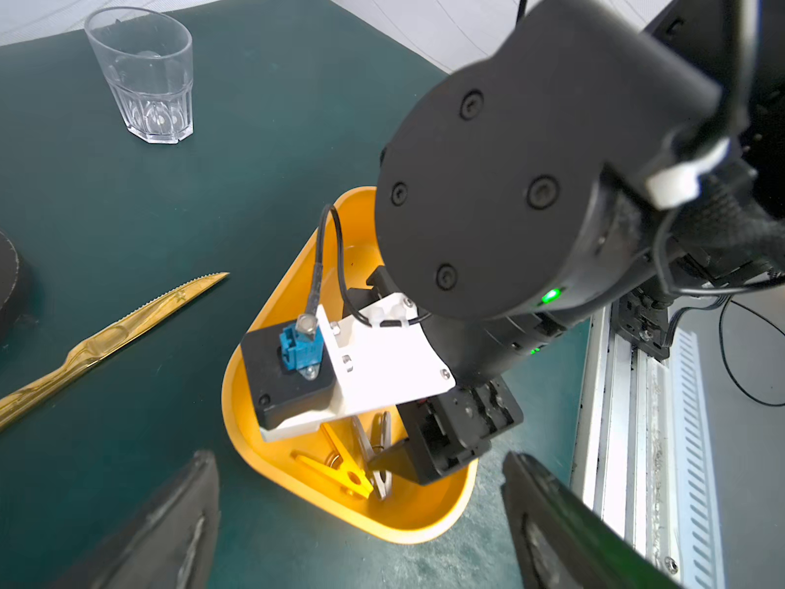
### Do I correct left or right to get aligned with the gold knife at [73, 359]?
Left.

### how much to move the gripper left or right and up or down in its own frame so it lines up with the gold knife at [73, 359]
Left by 7.8 in, down by 2.2 in.

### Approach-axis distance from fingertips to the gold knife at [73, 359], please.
Roughly 4.6 in.

